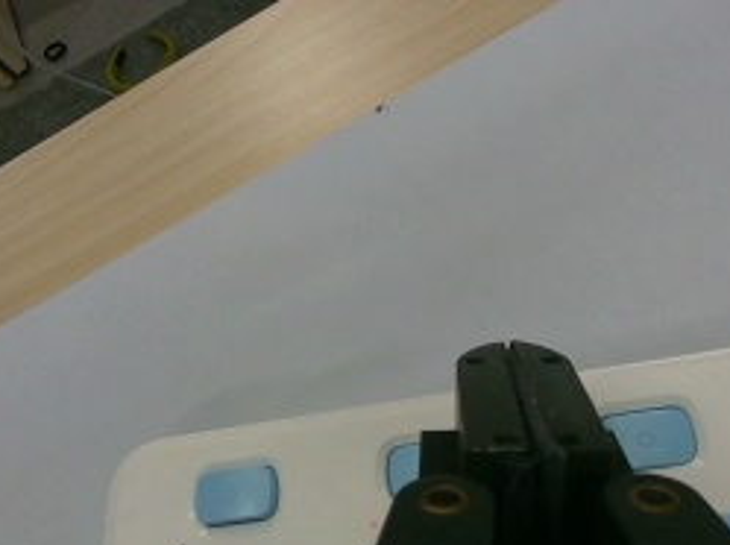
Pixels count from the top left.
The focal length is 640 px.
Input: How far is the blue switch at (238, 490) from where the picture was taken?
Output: ~13.2 cm
